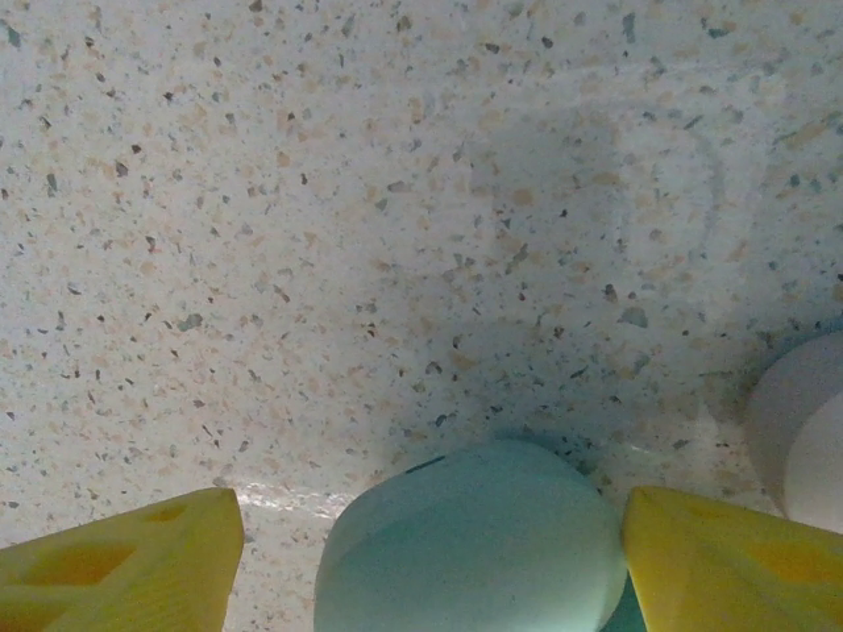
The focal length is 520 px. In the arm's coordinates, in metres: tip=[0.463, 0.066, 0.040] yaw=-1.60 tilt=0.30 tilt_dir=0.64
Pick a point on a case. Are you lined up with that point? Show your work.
Case: at (474, 540)
Spot straight below the gripper: (431, 512)
Gap right in the picture ≈ 0.009 m
Gap up in the picture ≈ 0.003 m
Picture right, in the arm's axes = (cos(yaw), sin(yaw)) = (cos(-1.60), sin(-1.60)) = (-0.029, -1.000)
Picture up, in the arm's axes = (-sin(yaw), cos(yaw)) = (1.000, -0.029)
Move = gap right * picture right + gap up * picture up = 0.009 * (-0.029, -1.000) + 0.003 * (1.000, -0.029) = (0.003, -0.009) m
Goal = tip + move = (0.463, 0.066) + (0.003, -0.009) = (0.466, 0.057) m
Length of the move = sqrt(0.003^2 + (-0.009)^2) = 0.009 m
Lined up (within 0.02 m)? 0.009 < 0.02, so yes
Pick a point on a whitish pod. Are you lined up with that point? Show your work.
Whitish pod: at (804, 421)
Spot straight below the gripper: (431, 512)
Gap right in the picture ≈ 0.059 m
Gap up in the picture ≈ 0.020 m
Picture right, in the arm's axes = (cos(yaw), sin(yaw)) = (cos(-1.60), sin(-1.60)) = (-0.029, -1.000)
Picture up, in the arm's axes = (-sin(yaw), cos(yaw)) = (1.000, -0.029)
Move = gap right * picture right + gap up * picture up = 0.059 * (-0.029, -1.000) + 0.020 * (1.000, -0.029) = (0.018, -0.060) m
Goal = tip + move = (0.463, 0.066) + (0.018, -0.060) = (0.481, 0.006) m
Length of the move = sqrt(0.018^2 + (-0.060)^2) = 0.063 m
Lined up (within 0.02 m)? 0.063 >= 0.02, so no
